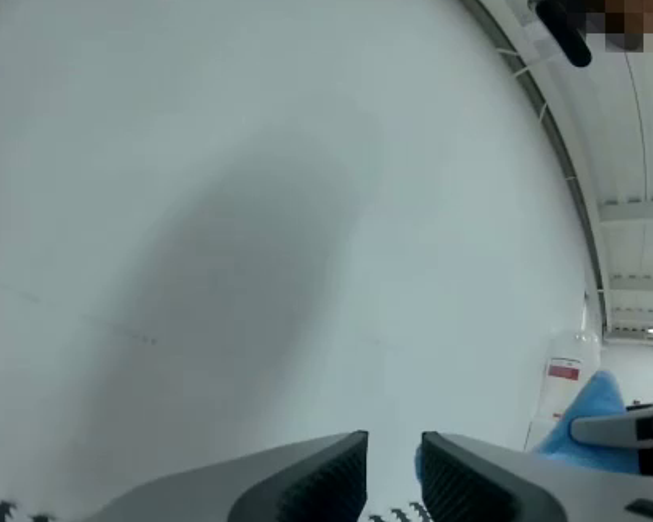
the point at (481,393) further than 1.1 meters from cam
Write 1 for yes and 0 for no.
0
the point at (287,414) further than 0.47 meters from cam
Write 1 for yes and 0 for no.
0
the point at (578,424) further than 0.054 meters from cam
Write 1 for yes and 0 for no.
1
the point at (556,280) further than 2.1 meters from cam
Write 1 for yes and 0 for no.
0
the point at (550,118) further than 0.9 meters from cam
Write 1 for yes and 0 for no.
1
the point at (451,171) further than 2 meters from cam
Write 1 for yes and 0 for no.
0
